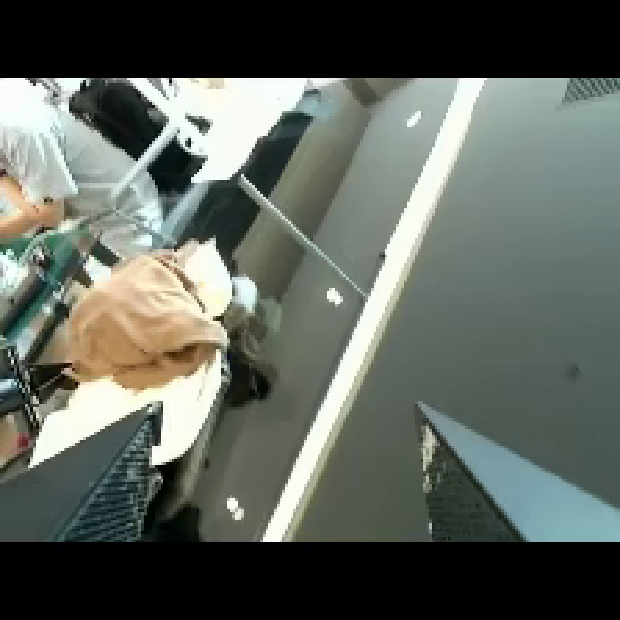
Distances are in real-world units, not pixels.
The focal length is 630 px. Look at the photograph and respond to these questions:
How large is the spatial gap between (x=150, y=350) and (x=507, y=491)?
0.62 m

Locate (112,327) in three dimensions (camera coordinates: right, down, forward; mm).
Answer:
(-186, -19, 748)

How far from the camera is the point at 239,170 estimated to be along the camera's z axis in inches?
44.87

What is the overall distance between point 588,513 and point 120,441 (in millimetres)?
92

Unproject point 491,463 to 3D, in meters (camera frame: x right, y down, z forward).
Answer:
(0.045, 0.024, 0.128)

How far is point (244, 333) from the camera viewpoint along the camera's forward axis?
814 mm

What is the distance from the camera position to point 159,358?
2.318ft

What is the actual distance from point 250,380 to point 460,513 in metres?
0.62

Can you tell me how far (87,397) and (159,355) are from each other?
133mm

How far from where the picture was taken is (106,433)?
14.4 centimetres

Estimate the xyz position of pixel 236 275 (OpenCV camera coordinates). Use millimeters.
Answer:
(-48, -101, 933)

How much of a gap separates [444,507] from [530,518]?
0.04 m

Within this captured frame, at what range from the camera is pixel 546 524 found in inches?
4.12

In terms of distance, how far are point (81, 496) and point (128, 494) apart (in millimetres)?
27

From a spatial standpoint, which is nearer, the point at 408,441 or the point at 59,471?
the point at 59,471

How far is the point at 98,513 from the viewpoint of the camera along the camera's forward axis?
12.6 centimetres

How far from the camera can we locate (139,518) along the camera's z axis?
0.15 metres

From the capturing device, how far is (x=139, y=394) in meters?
0.71

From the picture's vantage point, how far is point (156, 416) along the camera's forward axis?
0.527ft

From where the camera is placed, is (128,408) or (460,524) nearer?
(460,524)
